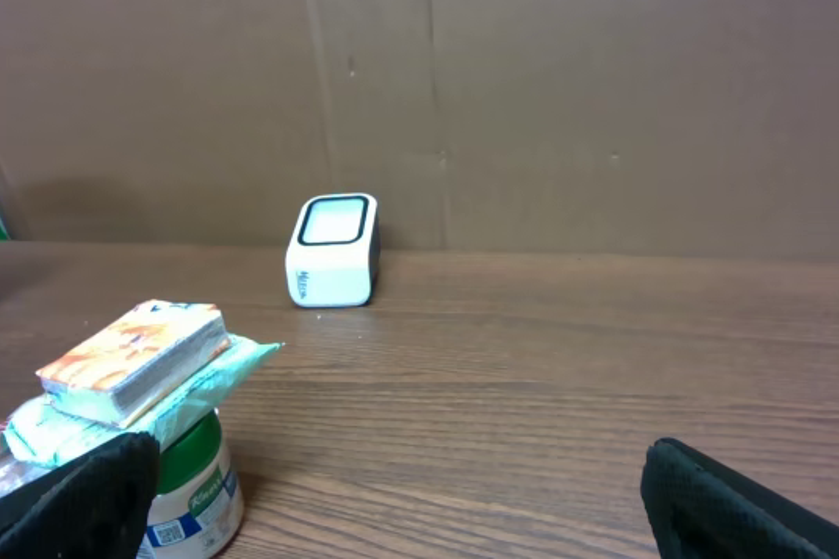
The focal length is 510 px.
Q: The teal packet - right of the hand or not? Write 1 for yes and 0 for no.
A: 0
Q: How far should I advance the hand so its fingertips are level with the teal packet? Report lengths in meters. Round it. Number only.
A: 0.11
